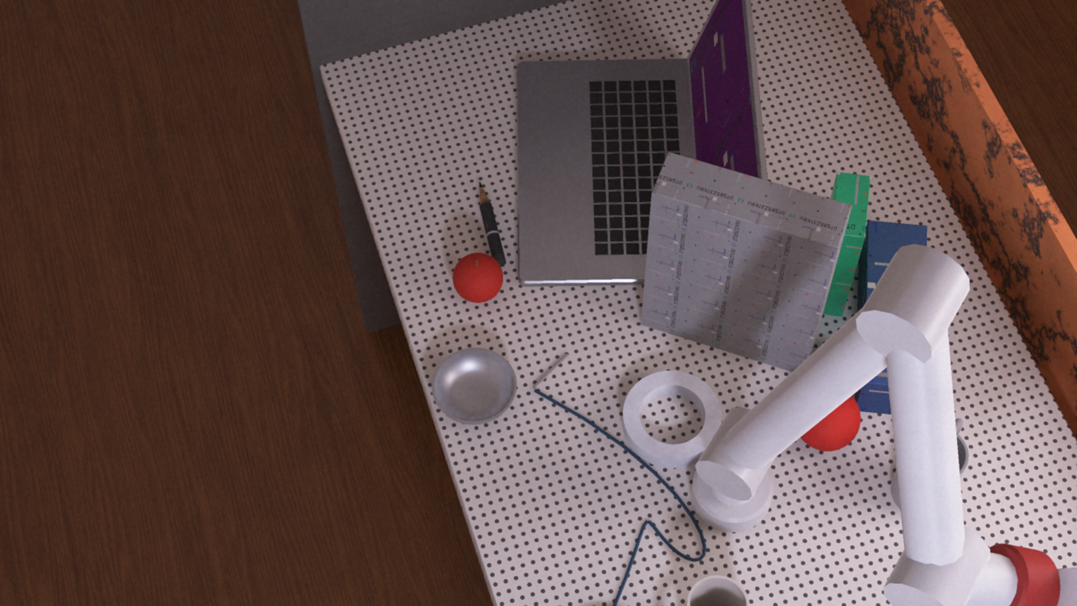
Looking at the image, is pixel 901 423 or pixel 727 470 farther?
pixel 727 470

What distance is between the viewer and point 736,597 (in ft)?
5.92

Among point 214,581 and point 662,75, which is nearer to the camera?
point 662,75

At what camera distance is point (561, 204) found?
2.11 meters

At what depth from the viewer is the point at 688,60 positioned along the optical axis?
2.21 metres

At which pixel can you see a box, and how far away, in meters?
(739, 261), 1.837 meters

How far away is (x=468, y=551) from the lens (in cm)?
266.4

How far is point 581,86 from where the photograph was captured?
2197mm

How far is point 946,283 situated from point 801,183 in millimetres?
751

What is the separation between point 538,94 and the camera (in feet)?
7.19

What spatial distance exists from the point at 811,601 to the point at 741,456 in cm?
21.2

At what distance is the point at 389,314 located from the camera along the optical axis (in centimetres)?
283.2

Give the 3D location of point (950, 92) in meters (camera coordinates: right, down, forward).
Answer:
(0.510, -0.260, 2.102)

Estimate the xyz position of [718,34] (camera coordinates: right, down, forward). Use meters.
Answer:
(0.222, -0.332, 2.095)

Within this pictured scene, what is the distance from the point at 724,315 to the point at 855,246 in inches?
6.61

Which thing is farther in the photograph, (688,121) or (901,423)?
(688,121)

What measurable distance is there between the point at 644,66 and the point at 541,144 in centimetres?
18.2

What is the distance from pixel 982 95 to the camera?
203.0 cm
